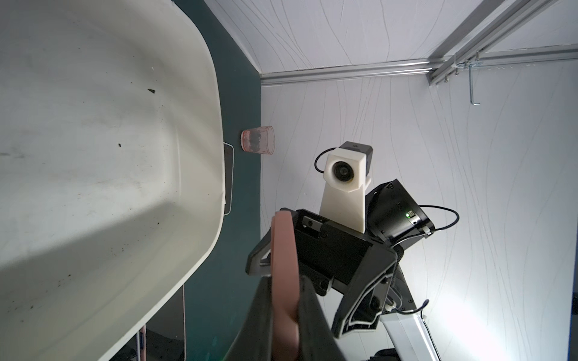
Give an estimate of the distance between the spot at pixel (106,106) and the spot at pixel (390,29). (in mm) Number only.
570
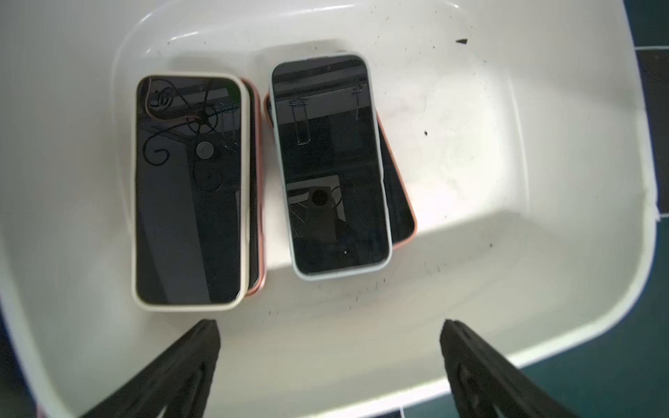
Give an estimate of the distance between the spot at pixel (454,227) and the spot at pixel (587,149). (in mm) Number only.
97
